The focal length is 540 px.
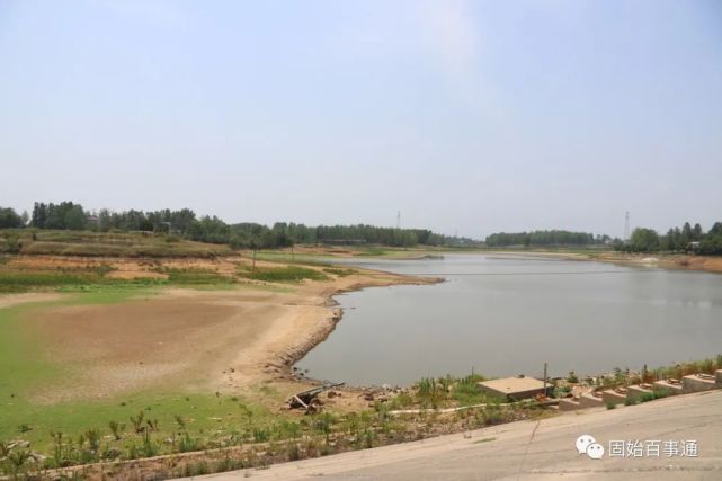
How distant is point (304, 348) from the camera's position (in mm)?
21781

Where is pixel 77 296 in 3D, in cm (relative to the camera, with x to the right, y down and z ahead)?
(-1696, 336, 3222)

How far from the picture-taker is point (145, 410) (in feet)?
39.9

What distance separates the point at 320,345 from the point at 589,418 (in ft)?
52.6

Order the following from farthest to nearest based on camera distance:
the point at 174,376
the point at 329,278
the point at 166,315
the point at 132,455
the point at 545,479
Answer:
the point at 329,278 → the point at 166,315 → the point at 174,376 → the point at 132,455 → the point at 545,479

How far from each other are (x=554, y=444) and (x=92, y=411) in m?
10.1

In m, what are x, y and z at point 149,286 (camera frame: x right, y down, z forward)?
(-15.72, 3.43, 40.03)

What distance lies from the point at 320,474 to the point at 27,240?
55.7 metres

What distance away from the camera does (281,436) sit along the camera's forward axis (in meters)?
9.36

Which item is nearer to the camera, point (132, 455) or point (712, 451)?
point (712, 451)

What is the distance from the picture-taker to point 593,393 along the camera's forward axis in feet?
34.0

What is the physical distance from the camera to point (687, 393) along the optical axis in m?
8.76

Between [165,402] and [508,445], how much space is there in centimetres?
896

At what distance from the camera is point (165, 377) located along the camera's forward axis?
1541cm

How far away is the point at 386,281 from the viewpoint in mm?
57375

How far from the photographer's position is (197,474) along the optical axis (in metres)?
7.46

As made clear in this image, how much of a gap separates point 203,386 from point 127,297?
1999 centimetres

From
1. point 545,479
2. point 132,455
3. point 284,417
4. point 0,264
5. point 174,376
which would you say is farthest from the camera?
point 0,264

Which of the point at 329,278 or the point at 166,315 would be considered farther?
the point at 329,278

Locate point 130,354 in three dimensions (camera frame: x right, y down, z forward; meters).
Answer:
(-7.78, 3.83, 18.17)

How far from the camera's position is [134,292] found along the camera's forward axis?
3578cm

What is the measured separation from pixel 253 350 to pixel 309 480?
1379cm
